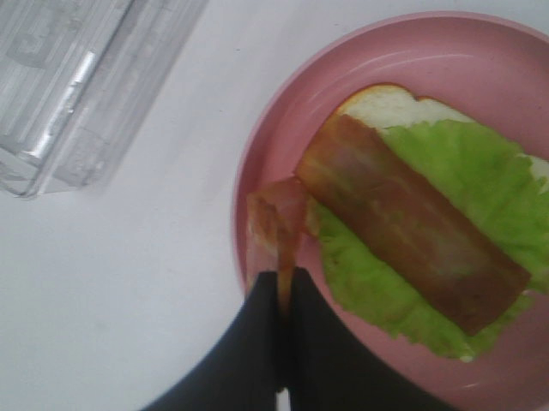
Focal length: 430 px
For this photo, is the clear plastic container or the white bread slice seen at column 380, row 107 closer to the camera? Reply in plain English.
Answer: Pretty sure it's the white bread slice.
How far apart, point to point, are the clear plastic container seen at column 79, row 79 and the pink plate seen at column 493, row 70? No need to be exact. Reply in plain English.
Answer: I get 25 centimetres.
